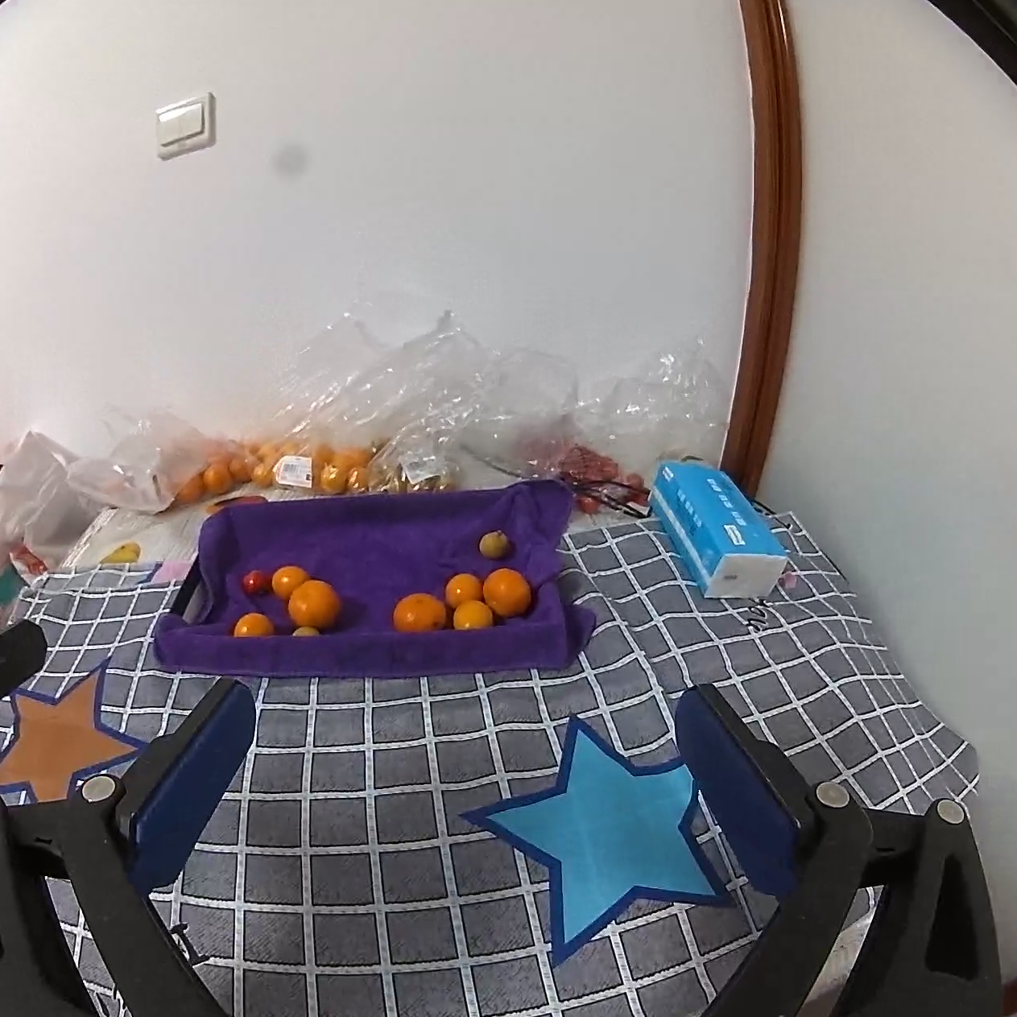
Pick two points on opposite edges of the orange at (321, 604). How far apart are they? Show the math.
Actual size ≈ 4.4 cm
Edges: (287, 604), (340, 604)
Apparent size = 340 − 287 = 53 px
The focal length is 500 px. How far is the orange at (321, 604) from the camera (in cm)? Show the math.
Depth = focal length × actual size / apparent size = 500 × 4.4 / 53 = 41.5 cm
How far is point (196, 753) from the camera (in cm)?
7.8
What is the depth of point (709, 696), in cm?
9.4
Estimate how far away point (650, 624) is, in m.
0.401
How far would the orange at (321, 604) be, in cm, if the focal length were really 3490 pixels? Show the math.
Depth = focal length × actual size / apparent size = 3490 × 4.4 / 53 = 289.7 cm
